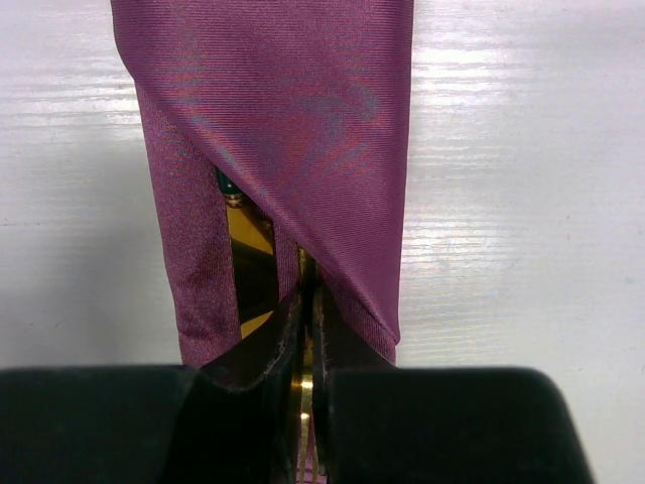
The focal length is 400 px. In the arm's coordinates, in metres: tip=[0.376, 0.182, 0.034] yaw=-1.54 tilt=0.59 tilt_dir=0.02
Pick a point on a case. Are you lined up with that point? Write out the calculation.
Case: at (302, 121)
Spot straight below the gripper: (311, 288)
Offset right in the picture ≈ -0.001 m
Offset up in the picture ≈ 0.062 m
Picture right, in the arm's axes = (cos(yaw), sin(yaw)) = (cos(-1.54), sin(-1.54)) = (0.031, -1.000)
Picture up, in the arm's axes = (-sin(yaw), cos(yaw)) = (1.000, 0.031)
Move = offset right · picture right + offset up · picture up = -0.001 · (0.031, -1.000) + 0.062 · (1.000, 0.031) = (0.062, 0.003) m
Target = tip + move = (0.376, 0.182) + (0.062, 0.003) = (0.438, 0.185) m
Length of the move = √(0.062² + 0.003²) = 0.062 m
Lined up (within 0.02 m)? 0.062 ≥ 0.02, so no
